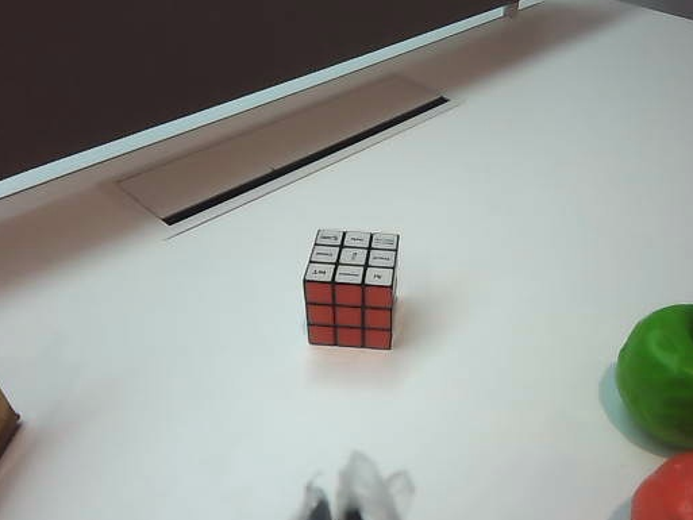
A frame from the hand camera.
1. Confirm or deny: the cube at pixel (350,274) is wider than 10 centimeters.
No
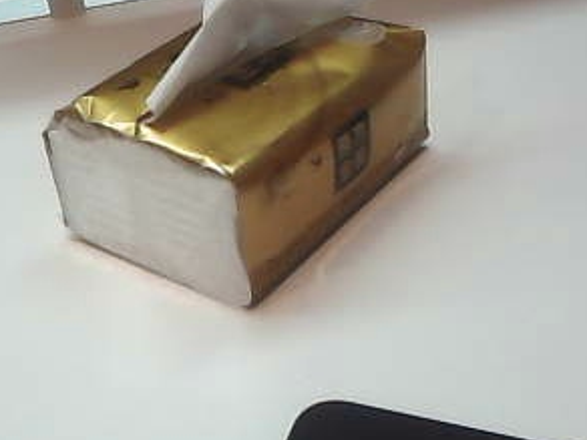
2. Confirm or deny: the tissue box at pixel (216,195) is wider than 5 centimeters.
Yes
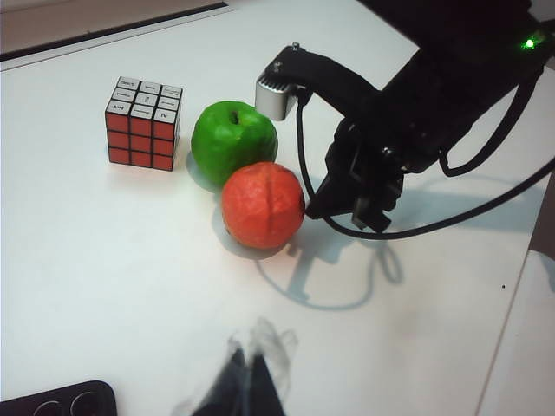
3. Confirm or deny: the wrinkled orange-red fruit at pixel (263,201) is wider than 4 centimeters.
Yes
